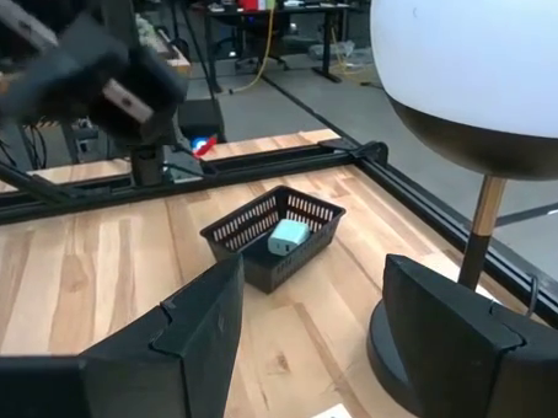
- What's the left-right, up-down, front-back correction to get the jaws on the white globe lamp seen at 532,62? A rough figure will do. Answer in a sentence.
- The three-part move needed to put the fingertips on the white globe lamp seen at 532,62 is 10 centimeters right, 5 centimeters up and 10 centimeters forward.
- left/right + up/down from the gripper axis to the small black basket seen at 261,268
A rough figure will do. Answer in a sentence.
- The sideways and vertical offset from the gripper's axis to the small black basket seen at 261,268 is 4 centimeters left and 16 centimeters down.
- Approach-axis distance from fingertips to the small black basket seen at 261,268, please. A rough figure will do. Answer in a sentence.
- Along the gripper's pointing direction, the small black basket seen at 261,268 lies ahead of the fingertips by 29 centimeters.
